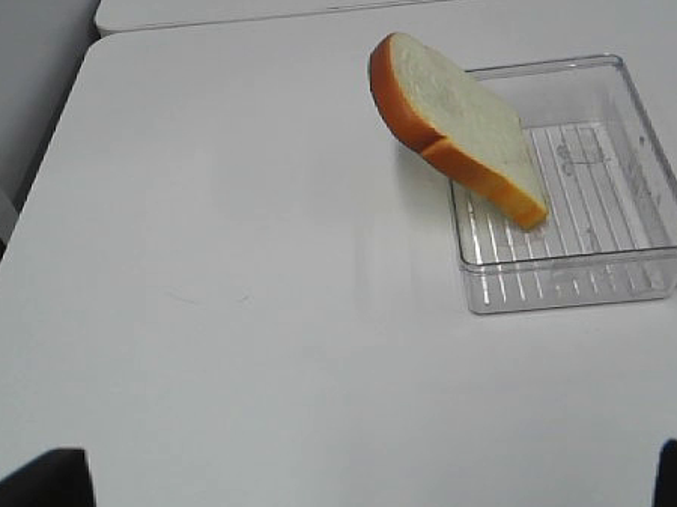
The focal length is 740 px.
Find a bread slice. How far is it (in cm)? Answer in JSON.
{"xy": [437, 109], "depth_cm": 44.2}
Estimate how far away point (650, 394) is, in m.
0.402
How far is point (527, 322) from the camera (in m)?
0.441
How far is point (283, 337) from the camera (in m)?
0.449
